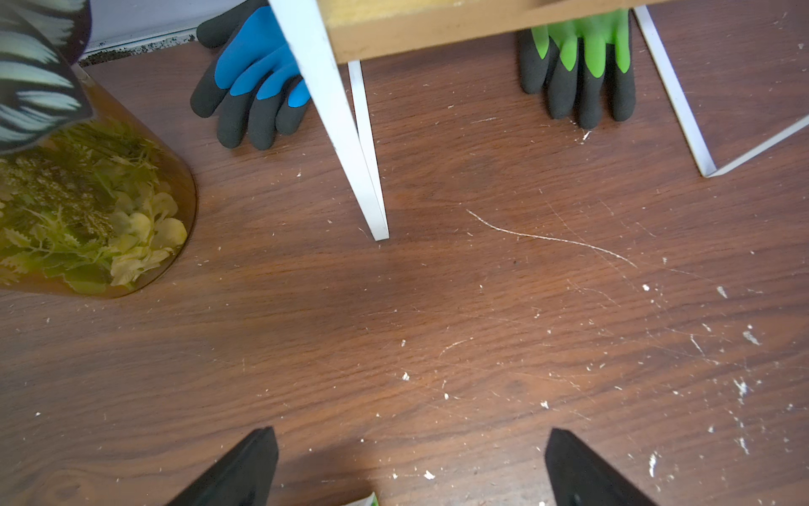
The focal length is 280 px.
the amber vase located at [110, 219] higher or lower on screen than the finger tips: higher
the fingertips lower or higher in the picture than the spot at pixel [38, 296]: lower
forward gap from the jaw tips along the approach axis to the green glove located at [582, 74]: 233 mm
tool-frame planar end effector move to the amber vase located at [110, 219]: 201 mm to the left; 32 mm up
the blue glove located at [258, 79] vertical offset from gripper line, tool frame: 118 mm up
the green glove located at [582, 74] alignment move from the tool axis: 155 mm to the right; 122 mm up
